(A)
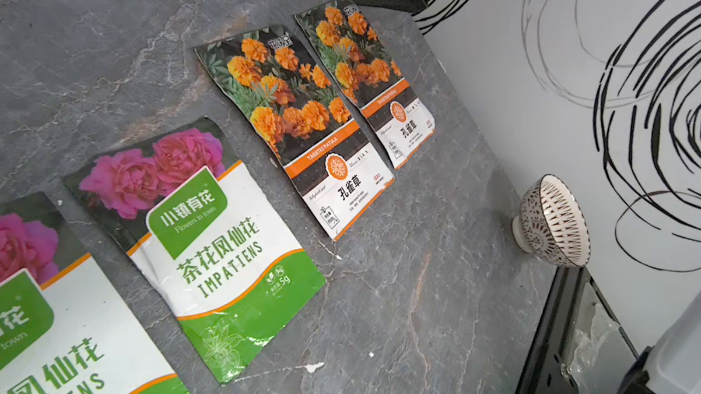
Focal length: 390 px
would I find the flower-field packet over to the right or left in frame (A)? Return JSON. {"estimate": "left"}
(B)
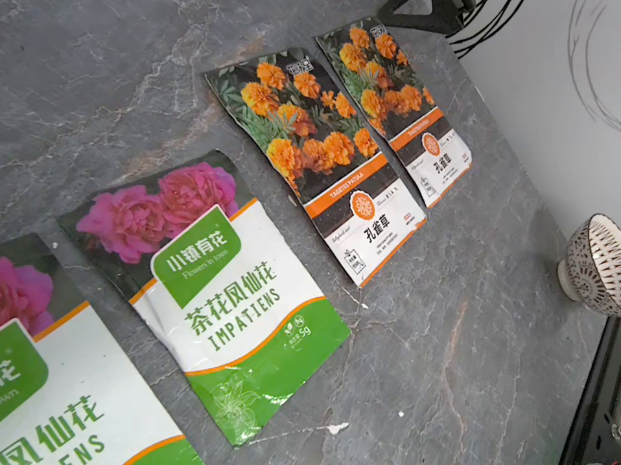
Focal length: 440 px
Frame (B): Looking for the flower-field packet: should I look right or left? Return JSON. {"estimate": "left"}
